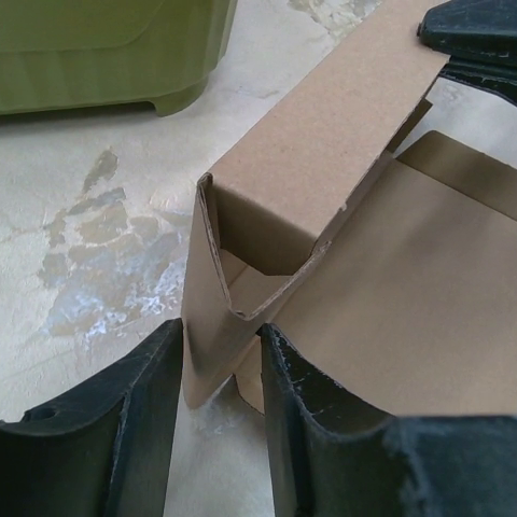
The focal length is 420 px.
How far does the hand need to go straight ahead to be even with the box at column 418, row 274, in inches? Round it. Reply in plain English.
To be level with the box at column 418, row 274, the gripper must still advance 3 inches.
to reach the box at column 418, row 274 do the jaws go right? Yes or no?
yes
